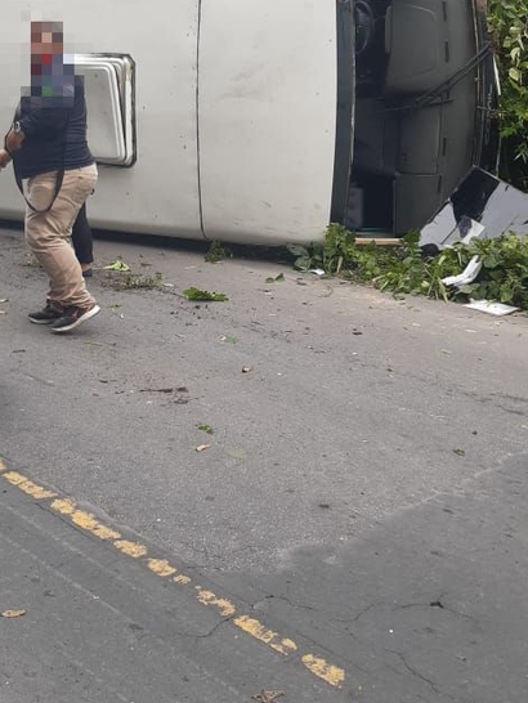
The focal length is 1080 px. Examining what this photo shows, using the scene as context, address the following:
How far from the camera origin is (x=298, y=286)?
823 centimetres

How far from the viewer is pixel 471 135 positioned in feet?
29.9

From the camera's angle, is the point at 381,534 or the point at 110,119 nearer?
the point at 381,534

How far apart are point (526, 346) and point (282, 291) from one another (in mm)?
1978

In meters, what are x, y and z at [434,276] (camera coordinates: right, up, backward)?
(1.28, 0.57, -8.20)

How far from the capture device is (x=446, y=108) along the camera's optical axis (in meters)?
9.11

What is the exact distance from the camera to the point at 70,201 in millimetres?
6683

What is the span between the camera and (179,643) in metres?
3.48

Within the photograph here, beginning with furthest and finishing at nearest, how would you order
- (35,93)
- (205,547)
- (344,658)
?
(35,93)
(205,547)
(344,658)

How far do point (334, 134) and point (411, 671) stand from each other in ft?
17.9

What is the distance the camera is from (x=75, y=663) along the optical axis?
337cm

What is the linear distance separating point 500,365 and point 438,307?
1400mm

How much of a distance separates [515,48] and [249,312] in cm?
374

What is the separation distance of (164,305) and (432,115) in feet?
10.2

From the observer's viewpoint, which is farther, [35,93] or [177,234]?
[177,234]

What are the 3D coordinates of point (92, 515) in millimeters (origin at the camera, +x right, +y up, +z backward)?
(-684, -651, -4327)

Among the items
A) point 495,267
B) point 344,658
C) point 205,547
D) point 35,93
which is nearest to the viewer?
point 344,658

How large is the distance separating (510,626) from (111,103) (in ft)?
20.6

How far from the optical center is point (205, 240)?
9175 millimetres

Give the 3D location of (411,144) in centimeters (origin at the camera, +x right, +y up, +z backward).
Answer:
(127, 178, -928)

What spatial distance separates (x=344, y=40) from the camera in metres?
7.96

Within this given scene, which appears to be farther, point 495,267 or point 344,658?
point 495,267

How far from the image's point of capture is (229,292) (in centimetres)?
802
